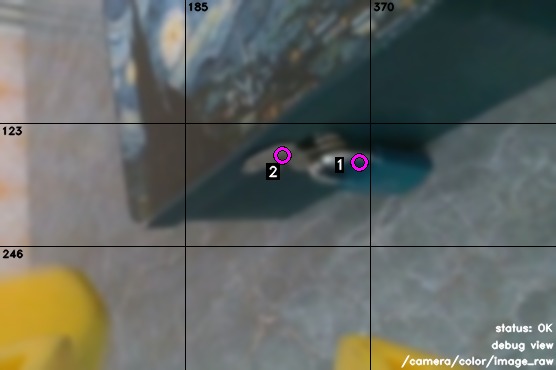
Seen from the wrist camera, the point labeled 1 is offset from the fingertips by 5.4cm to the right.
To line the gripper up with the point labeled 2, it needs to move 2.5cm to the right.
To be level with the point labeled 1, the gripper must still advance 10.9cm.
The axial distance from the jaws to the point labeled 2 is 9.5cm.
